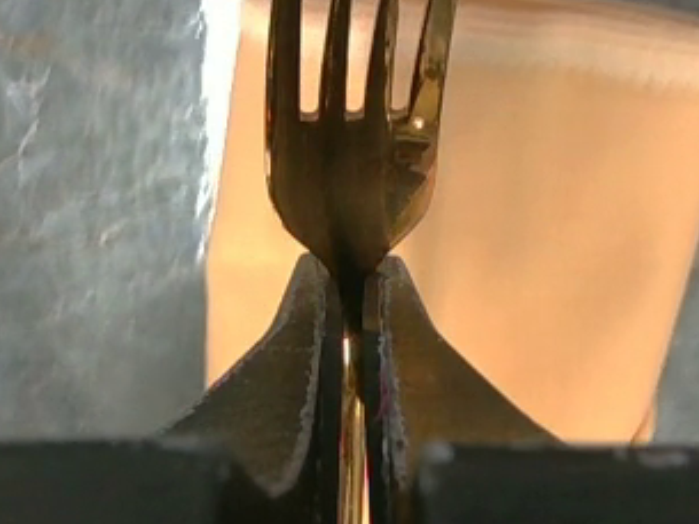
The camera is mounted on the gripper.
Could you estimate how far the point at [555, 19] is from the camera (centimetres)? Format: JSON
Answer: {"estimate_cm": 15.8}
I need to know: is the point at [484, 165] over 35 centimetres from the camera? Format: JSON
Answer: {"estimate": false}
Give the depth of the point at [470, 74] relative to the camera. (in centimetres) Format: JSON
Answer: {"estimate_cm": 16.3}
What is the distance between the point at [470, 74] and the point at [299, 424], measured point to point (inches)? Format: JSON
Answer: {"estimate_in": 3.8}
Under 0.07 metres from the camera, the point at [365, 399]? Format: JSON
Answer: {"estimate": false}
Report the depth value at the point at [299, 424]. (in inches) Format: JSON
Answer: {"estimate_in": 3.3}
